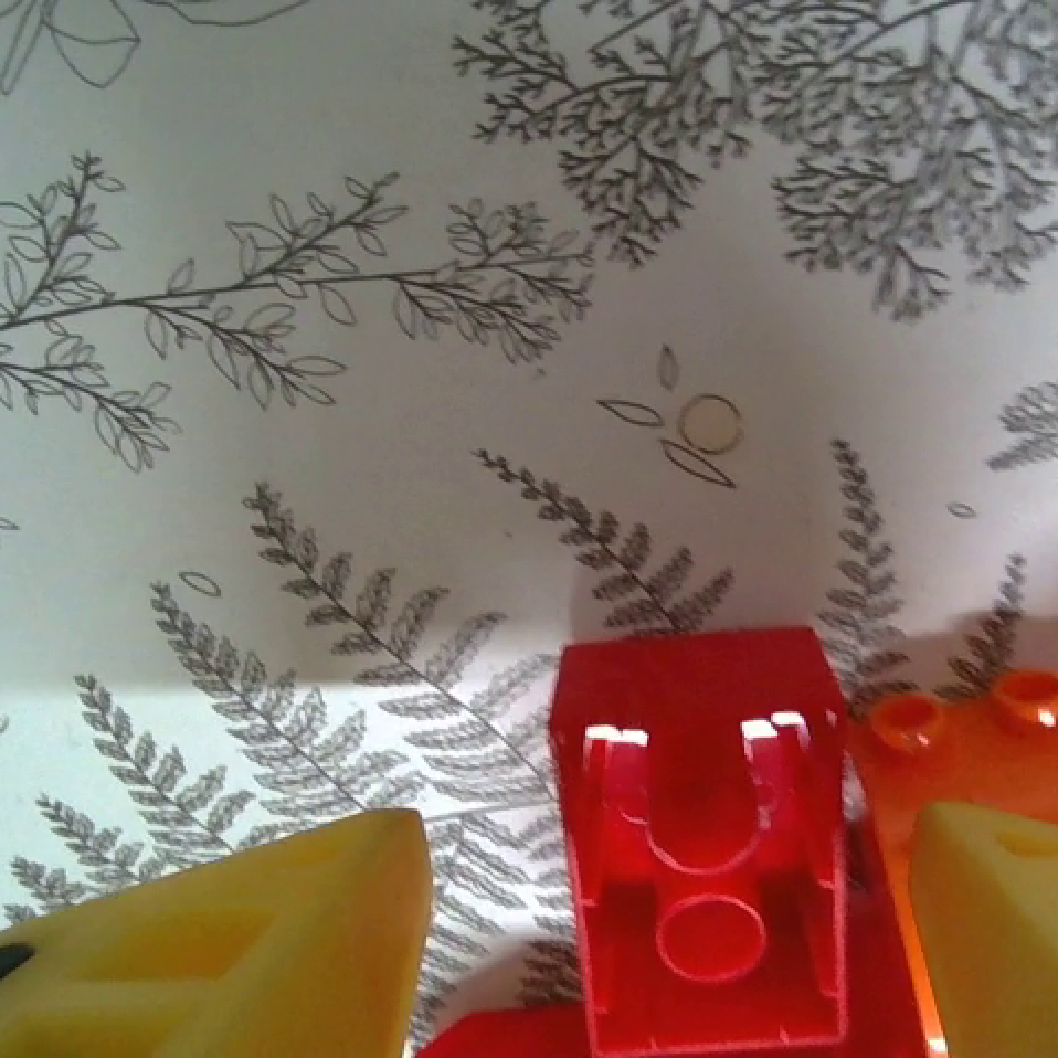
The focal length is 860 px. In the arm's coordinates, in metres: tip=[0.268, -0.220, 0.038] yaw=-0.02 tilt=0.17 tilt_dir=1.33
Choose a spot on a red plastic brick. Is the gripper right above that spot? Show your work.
Red plastic brick: at (703, 860)
Spot straight below the gripper: (669, 822)
Error right in the image: about 0.003 m
Error up in the image: about -0.004 m
Image right, in the arm's axes = (cos(yaw), sin(yaw)) = (cos(-0.02), sin(-0.02)) = (1.000, -0.020)
Image up, in the arm's axes = (-sin(yaw), cos(yaw)) = (0.020, 1.000)
Move = error right * image right + error up * image up = 0.003 * (1.000, -0.020) + (-0.004) * (0.020, 1.000) = (0.003, -0.004) m
Target = tip + move = (0.268, -0.220) + (0.003, -0.004) = (0.271, -0.224) m
Distance to move = sqrt(0.003^2 + (-0.004)^2) = 0.005 m
Lined up (within 0.02 m)? 0.005 < 0.02, so yes
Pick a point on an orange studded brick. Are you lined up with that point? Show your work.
Orange studded brick: at (1001, 760)
Spot straight below the gripper: (669, 822)
Error right in the image: about 0.040 m
Error up in the image: about 0.004 m
Image right, in the arm's axes = (cos(yaw), sin(yaw)) = (cos(-0.02), sin(-0.02)) = (1.000, -0.020)
Image up, in the arm's axes = (-sin(yaw), cos(yaw)) = (0.020, 1.000)
Move = error right * image right + error up * image up = 0.040 * (1.000, -0.020) + 0.004 * (0.020, 1.000) = (0.040, 0.003) m
Target = tip + move = (0.268, -0.220) + (0.040, 0.003) = (0.308, -0.217) m
Distance to move = sqrt(0.040^2 + 0.003^2) = 0.040 m
Lined up (within 0.02 m)? 0.040 >= 0.02, so no
